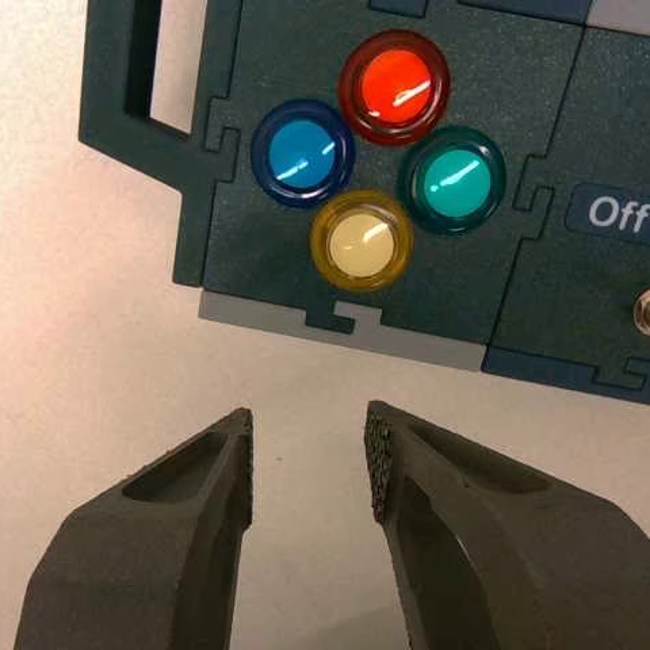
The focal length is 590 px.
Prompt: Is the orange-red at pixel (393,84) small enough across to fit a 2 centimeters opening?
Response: No.

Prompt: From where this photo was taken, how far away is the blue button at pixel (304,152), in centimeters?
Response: 17.4 centimeters or so.

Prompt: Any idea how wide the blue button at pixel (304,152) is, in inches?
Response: Probably around 1.2 inches.

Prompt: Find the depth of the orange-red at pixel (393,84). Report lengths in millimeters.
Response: The orange-red at pixel (393,84) sits about 167 millimeters away.

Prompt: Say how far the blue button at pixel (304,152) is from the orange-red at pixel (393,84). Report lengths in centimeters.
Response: Straight line: 3.1 centimeters.

